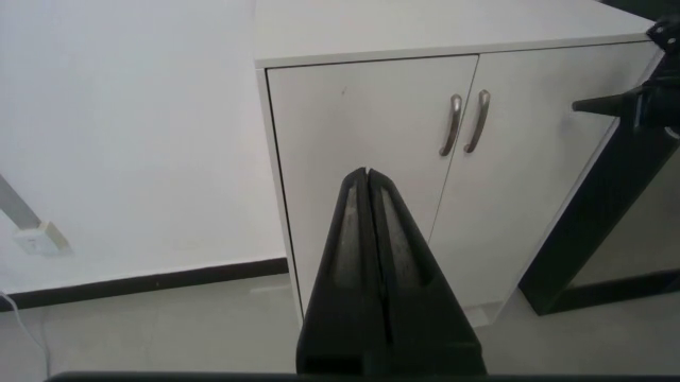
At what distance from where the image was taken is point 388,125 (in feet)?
1.460

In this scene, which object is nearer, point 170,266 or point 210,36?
point 210,36

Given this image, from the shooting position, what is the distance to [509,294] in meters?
0.856

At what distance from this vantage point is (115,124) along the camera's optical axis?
687mm

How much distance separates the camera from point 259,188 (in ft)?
2.807

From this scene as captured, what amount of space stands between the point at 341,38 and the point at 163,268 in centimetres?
86.9

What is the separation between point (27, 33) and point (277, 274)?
0.787 meters

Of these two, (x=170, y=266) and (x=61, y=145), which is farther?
(x=170, y=266)

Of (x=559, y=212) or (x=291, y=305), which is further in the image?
(x=291, y=305)

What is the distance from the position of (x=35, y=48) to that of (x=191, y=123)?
265 mm

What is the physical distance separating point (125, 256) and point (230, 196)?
0.353m

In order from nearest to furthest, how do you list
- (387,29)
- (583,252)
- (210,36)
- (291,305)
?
(387,29) < (210,36) < (583,252) < (291,305)

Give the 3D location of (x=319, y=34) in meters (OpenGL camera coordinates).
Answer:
(-0.022, 0.187, -0.400)

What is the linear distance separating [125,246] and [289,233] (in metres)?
0.615

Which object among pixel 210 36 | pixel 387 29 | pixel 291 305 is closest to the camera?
pixel 387 29

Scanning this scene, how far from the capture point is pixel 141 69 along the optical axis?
2.065ft

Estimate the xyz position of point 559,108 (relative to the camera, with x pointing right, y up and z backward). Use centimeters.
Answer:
(31.1, 12.4, -48.7)

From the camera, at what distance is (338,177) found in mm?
486

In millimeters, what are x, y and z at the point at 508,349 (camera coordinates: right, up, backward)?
(465, -419, -948)

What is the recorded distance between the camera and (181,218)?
877 millimetres

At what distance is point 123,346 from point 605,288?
1.333 m

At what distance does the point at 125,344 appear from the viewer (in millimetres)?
935

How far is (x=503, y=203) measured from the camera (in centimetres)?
61.0
